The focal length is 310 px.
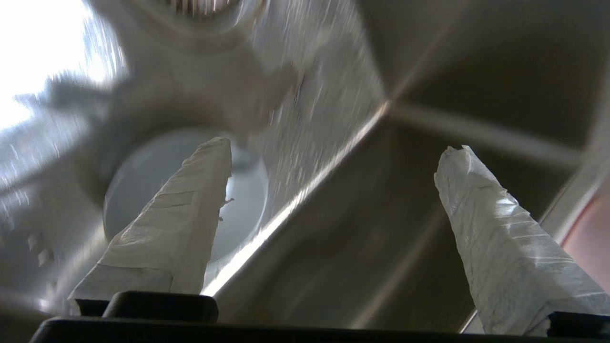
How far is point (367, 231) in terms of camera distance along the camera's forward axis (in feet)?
1.15

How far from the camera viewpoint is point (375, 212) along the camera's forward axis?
1.179ft

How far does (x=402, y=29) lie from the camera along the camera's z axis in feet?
1.11

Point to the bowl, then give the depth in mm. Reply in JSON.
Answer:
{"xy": [137, 185], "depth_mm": 250}

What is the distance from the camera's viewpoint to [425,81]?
0.35m

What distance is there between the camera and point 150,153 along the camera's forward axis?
0.815 ft

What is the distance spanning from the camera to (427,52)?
1.121ft

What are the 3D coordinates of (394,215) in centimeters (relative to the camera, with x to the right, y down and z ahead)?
(10.2, 4.9, 35.8)

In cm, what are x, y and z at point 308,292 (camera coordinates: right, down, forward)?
(0.2, 12.8, 32.9)

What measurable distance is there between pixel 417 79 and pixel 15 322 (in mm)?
422

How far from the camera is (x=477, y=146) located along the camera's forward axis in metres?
0.32

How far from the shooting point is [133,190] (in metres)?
0.25
